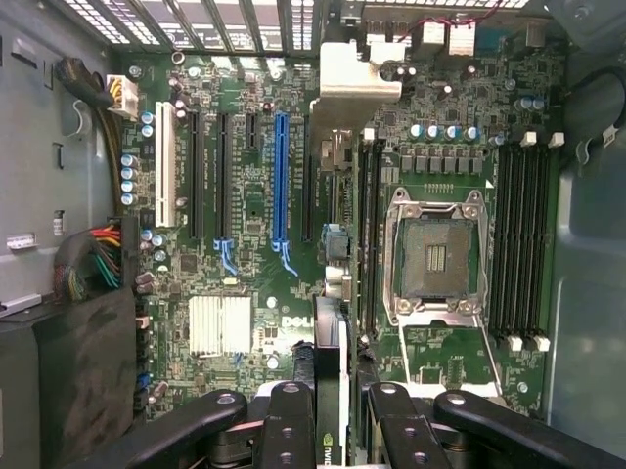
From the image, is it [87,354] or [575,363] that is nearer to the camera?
[87,354]

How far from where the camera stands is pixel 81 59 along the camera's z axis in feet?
0.778

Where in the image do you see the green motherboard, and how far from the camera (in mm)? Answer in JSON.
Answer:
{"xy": [245, 273], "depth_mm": 283}

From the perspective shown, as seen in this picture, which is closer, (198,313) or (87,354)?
(87,354)

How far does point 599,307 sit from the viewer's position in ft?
0.806

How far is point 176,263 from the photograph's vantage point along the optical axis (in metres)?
0.282

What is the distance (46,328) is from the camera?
6.85 inches

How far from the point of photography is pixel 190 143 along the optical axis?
0.891ft

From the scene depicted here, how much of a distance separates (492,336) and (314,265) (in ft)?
0.479

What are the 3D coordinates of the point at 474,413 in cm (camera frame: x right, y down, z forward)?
(3.9, 4.2, 9.2)

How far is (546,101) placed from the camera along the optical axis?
281mm

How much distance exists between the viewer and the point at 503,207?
0.925 feet

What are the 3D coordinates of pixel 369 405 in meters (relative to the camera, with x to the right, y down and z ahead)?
(0.015, 0.044, 0.102)

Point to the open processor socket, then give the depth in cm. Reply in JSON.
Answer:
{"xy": [435, 259], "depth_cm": 28.5}

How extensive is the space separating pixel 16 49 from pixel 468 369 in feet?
1.131

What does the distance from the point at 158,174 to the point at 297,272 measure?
120 millimetres

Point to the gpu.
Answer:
(333,322)

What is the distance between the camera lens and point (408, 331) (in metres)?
0.291

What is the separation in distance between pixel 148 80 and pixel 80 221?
110 mm
